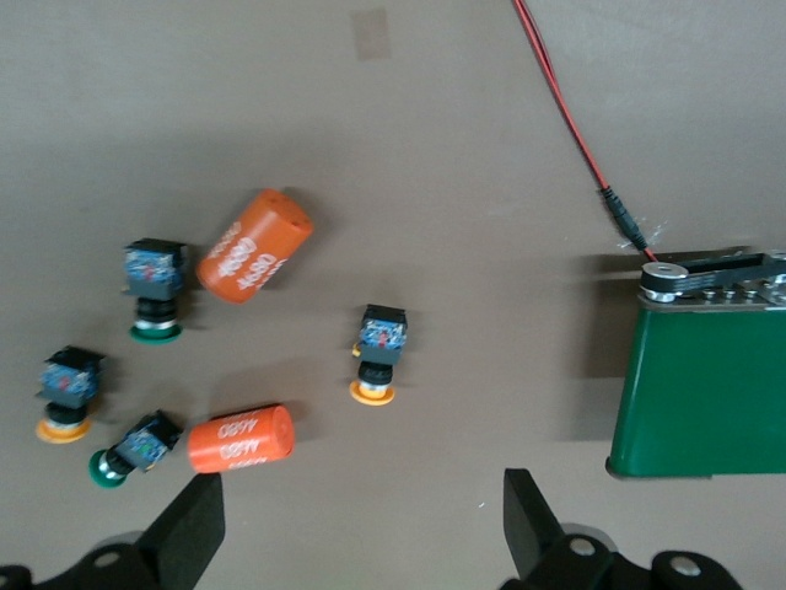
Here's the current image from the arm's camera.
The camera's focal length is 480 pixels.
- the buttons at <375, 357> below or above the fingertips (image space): above
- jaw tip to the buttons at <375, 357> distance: 22.2 centimetres
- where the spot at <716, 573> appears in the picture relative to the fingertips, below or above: below
